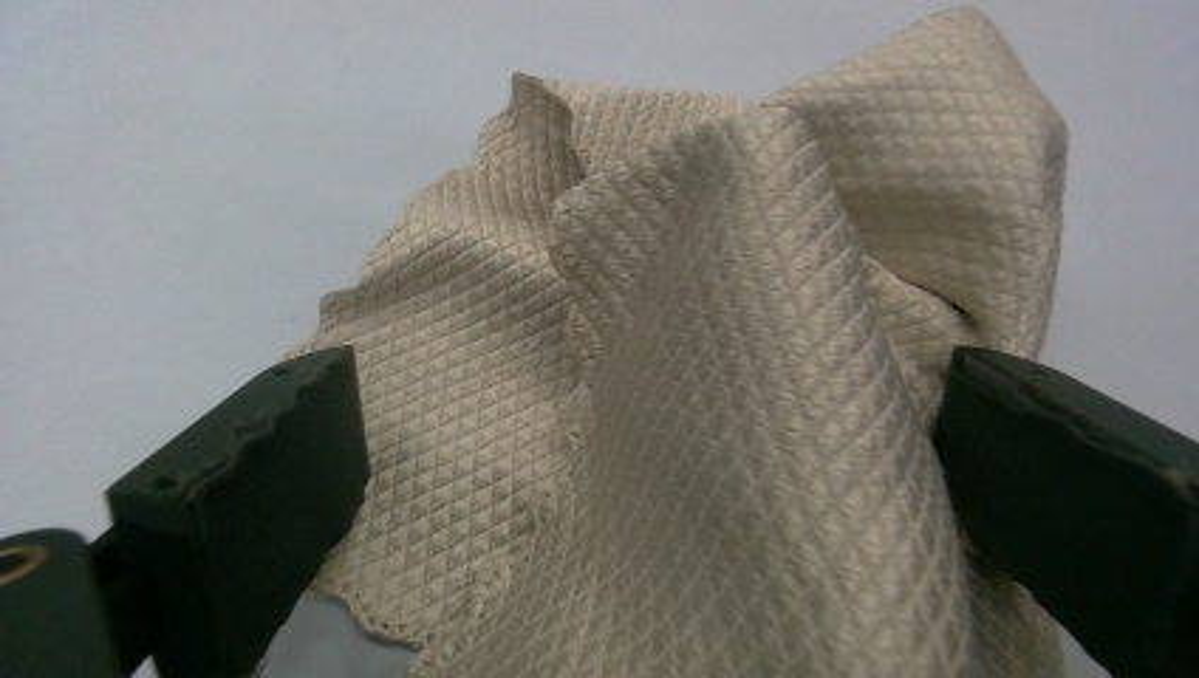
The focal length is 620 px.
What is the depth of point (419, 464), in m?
0.092
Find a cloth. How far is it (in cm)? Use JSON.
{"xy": [660, 309], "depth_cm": 8.1}
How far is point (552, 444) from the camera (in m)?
0.093
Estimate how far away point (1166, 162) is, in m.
0.133
